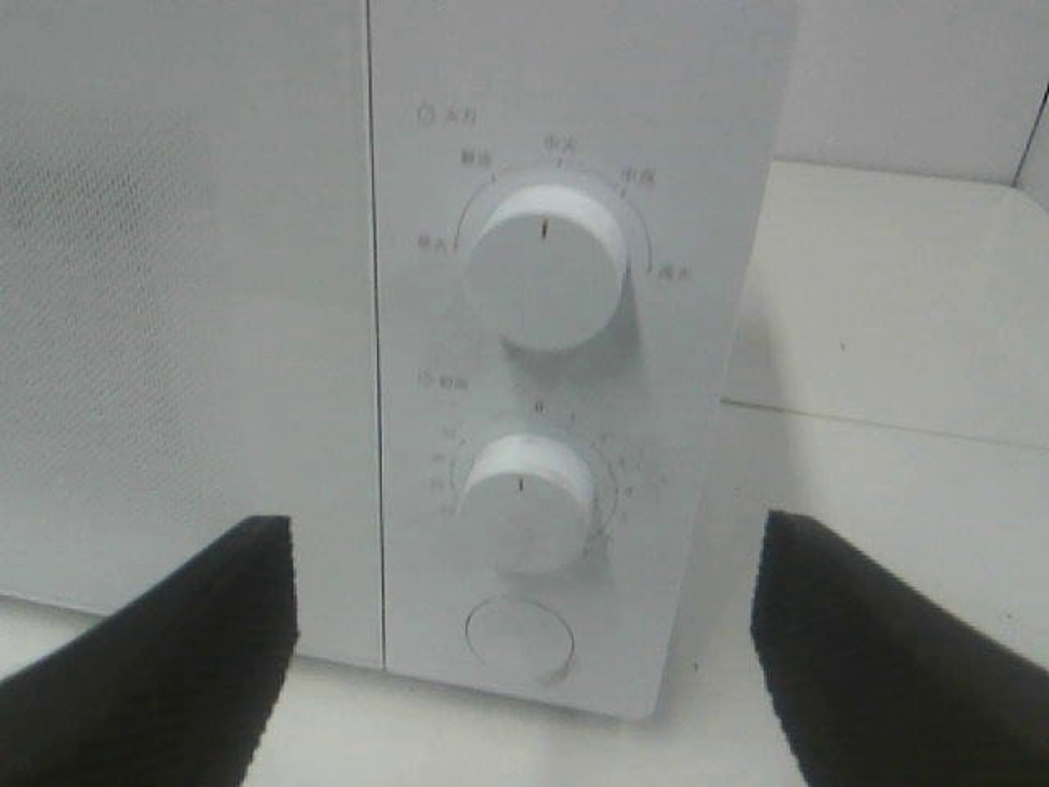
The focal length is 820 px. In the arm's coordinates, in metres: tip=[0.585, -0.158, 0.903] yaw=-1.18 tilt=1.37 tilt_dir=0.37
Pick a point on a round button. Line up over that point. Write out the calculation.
Round button: at (520, 636)
Where the gripper would land: below the picture
Error right in the picture ≈ 0.013 m
Error up in the picture ≈ 0.094 m
Picture right, in the arm's axes = (cos(yaw), sin(yaw)) = (cos(-1.18), sin(-1.18)) = (0.381, -0.925)
Picture up, in the arm's axes = (-sin(yaw), cos(yaw)) = (0.925, 0.381)
Move = error right × picture right + error up × picture up = 0.013 × (0.381, -0.925) + 0.094 × (0.925, 0.381) = (0.092, 0.024) m
Goal = tip + move = (0.585, -0.158) + (0.092, 0.024) = (0.677, -0.134) m
Length of the move = √(0.092² + 0.024²) = 0.095 m
Lined up before moving (within 0.02 m)? 0.095 ≥ 0.02, so no
